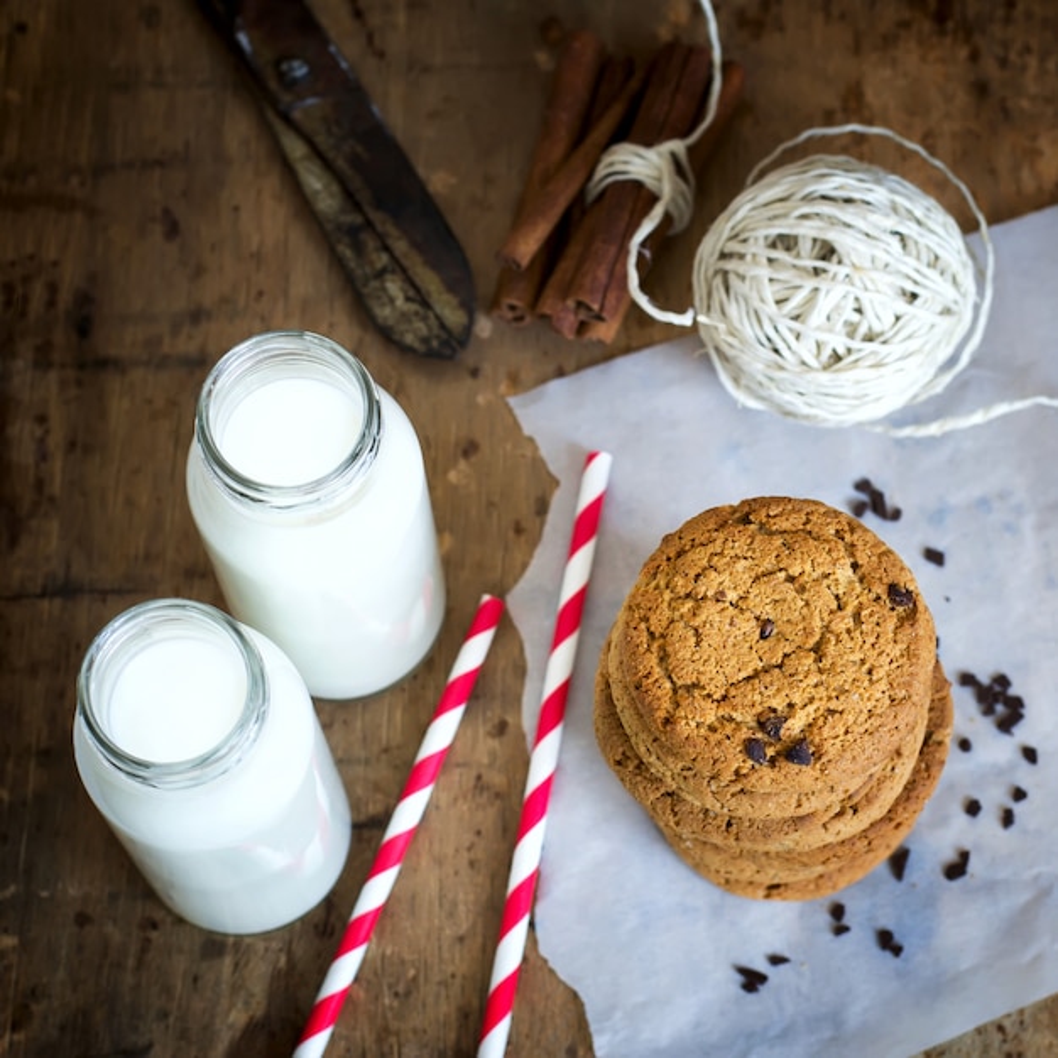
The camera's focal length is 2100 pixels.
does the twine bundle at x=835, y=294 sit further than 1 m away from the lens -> No.
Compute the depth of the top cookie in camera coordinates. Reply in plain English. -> The depth is 0.453 m.
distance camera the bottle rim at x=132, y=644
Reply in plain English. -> Close to 0.426 m.
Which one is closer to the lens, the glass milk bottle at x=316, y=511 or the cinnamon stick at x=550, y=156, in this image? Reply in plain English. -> The glass milk bottle, by the look of it.
